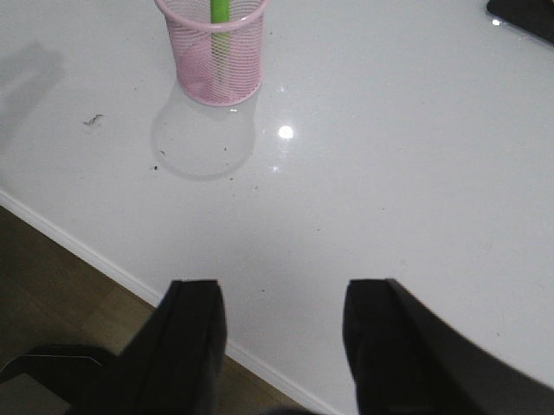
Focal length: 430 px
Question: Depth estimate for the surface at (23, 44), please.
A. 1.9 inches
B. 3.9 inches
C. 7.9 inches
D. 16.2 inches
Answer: D

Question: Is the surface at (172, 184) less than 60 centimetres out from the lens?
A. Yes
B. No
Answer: A

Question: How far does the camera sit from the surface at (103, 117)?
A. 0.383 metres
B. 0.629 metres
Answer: A

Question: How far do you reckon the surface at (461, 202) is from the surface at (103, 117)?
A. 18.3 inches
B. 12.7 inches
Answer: B

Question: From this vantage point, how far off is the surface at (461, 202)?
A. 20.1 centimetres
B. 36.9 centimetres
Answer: B

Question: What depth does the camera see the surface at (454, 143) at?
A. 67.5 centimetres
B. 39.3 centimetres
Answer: B

